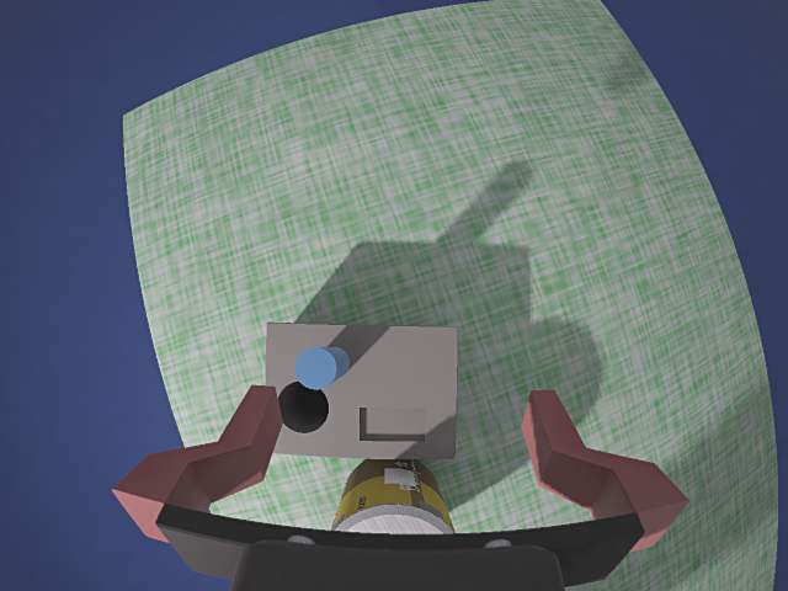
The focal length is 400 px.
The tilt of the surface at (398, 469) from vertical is 0 degrees.
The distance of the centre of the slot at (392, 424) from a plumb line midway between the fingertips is 3 centimetres.
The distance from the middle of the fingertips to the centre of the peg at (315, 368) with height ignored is 4 centimetres.
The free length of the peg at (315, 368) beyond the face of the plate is 6 centimetres.
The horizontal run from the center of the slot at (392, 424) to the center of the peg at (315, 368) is 5 centimetres.
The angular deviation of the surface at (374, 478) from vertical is 0 degrees.
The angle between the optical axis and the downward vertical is 7 degrees.
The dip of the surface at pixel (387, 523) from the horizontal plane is 0 degrees.
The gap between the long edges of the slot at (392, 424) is 2 centimetres.
